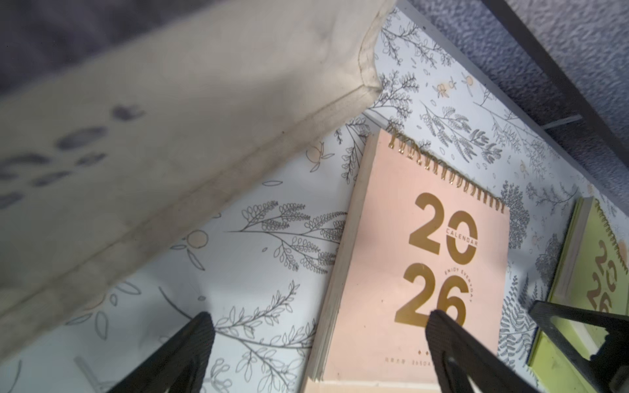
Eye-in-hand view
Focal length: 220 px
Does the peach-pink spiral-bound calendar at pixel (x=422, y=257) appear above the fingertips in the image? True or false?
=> true
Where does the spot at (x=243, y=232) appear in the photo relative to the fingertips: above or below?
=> above
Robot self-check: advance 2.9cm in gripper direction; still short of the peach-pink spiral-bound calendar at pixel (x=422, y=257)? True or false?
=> true
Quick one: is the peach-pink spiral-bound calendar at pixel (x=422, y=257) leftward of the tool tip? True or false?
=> false
